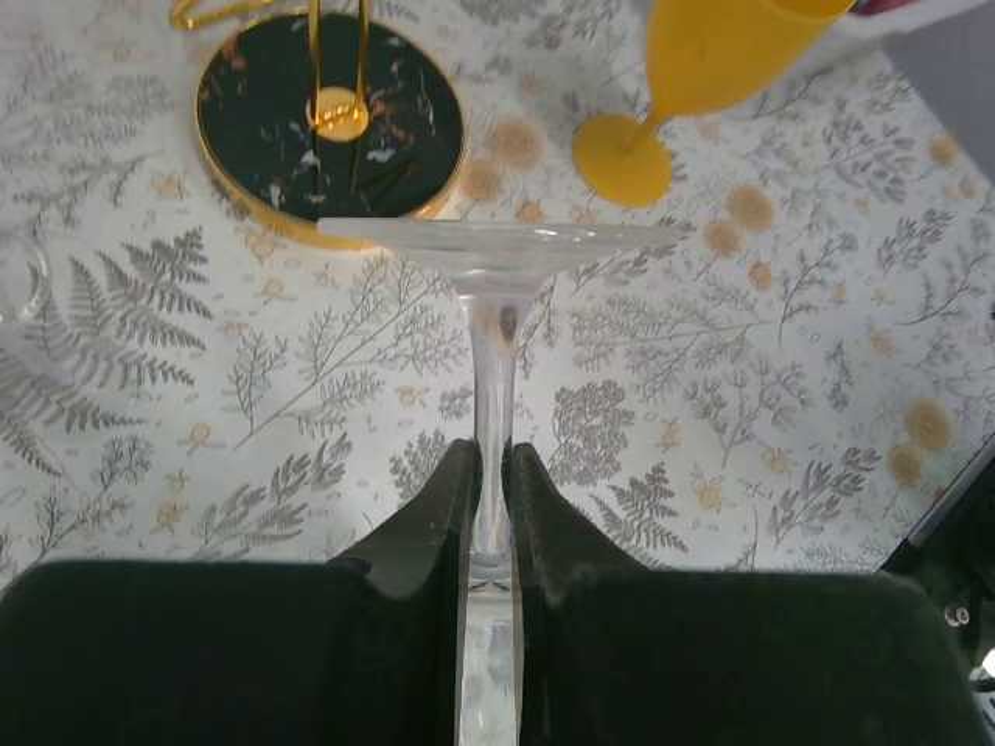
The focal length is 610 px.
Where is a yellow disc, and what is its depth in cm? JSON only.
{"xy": [627, 171], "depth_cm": 42.1}
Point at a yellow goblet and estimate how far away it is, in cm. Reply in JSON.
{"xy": [712, 50], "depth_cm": 28.9}
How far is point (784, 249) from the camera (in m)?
0.442
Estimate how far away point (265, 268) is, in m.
0.337
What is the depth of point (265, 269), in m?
0.337
